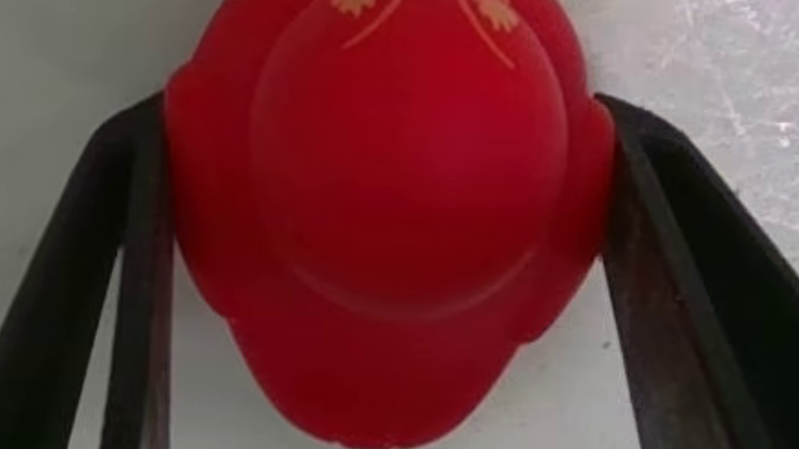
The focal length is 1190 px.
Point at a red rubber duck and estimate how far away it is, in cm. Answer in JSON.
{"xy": [391, 211], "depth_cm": 8.8}
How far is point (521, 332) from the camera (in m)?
0.110
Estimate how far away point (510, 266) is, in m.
0.093
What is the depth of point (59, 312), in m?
0.092
